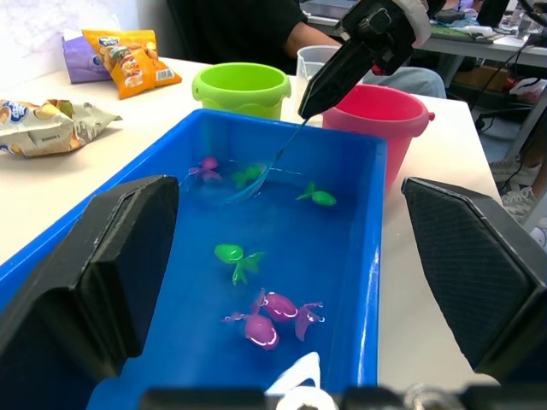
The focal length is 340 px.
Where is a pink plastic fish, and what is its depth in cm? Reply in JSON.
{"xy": [203, 171], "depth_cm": 35.2}
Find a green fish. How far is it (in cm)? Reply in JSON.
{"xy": [231, 254], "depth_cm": 25.8}
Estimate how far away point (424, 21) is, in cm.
25.0
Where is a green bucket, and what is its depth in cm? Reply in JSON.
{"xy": [232, 83], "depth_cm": 43.8}
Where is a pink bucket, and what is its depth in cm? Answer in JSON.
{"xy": [385, 113], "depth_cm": 38.9}
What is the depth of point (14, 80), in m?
0.609
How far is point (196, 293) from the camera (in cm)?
23.4
